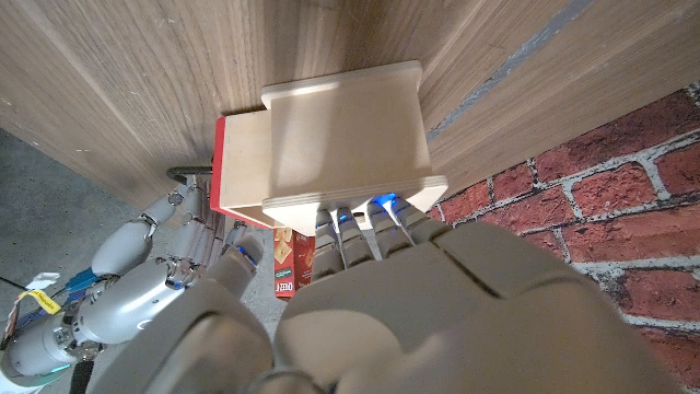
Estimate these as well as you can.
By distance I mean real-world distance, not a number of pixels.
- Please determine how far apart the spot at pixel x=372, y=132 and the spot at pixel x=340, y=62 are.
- 6.4cm
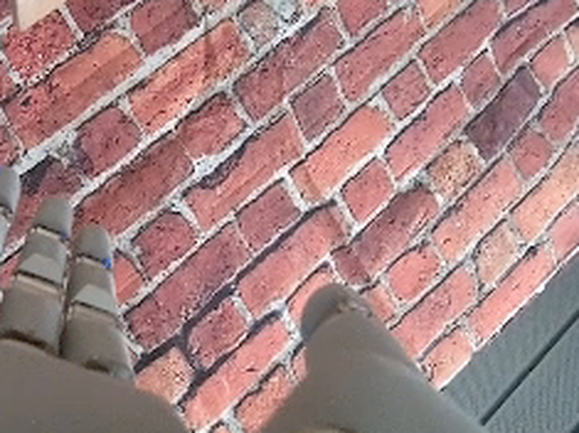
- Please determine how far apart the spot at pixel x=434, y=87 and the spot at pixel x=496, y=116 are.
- 12.4cm
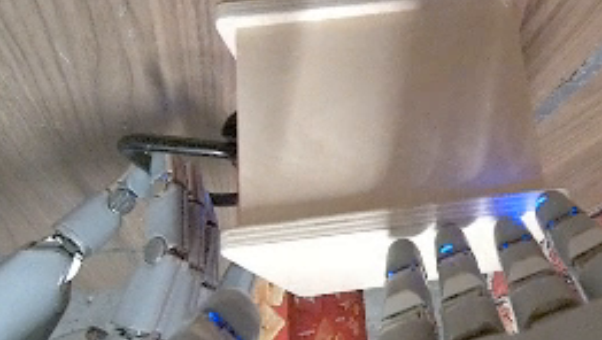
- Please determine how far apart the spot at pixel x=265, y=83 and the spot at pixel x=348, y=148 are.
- 5.0cm
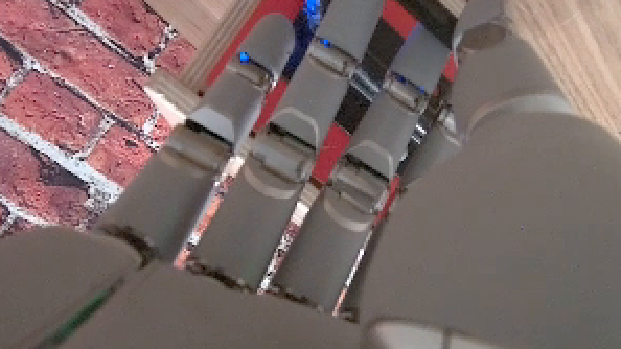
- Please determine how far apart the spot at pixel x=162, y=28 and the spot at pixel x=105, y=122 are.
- 12.5cm
